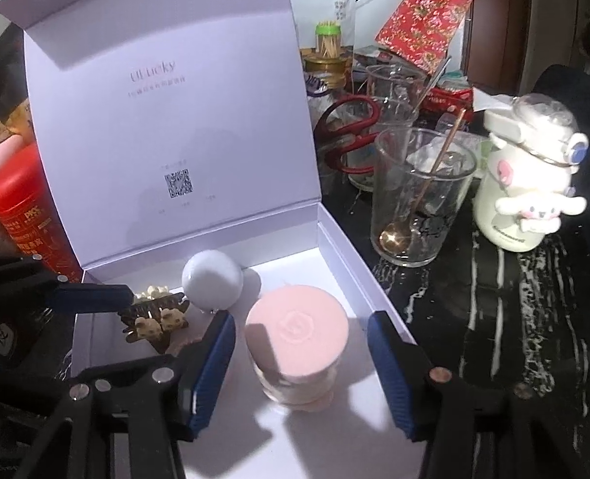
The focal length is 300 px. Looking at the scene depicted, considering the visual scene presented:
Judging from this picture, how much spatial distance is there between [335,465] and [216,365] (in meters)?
0.136

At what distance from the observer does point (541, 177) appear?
0.649 ft

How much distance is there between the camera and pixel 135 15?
152 millimetres

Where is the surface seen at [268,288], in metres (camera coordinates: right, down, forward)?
(-0.023, 0.043, 0.262)

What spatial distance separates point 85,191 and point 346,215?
0.263 m

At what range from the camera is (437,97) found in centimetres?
48.7

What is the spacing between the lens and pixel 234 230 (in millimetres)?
246

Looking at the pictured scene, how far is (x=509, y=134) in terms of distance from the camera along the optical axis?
213mm

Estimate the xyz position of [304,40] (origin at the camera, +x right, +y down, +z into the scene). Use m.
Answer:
(0.016, -0.367, 0.462)

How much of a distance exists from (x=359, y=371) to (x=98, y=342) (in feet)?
0.696

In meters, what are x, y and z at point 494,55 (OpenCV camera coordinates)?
(2.372, -2.201, 2.470)

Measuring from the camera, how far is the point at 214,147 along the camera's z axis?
0.213 meters

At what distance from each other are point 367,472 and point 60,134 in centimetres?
32.8

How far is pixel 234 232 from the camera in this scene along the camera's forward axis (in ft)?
0.812

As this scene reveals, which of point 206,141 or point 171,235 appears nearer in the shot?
point 206,141

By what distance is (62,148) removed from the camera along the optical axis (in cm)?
17.3

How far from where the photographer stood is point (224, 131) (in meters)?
0.210

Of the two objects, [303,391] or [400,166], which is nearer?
[303,391]

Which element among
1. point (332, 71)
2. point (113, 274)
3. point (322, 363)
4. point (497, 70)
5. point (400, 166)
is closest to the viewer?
point (322, 363)

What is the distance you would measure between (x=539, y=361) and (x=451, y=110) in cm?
48.1

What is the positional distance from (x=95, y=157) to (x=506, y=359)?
370 millimetres

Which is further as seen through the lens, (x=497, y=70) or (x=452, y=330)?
(x=497, y=70)

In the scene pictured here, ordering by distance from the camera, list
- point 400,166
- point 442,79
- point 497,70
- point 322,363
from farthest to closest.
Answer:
point 497,70, point 442,79, point 400,166, point 322,363
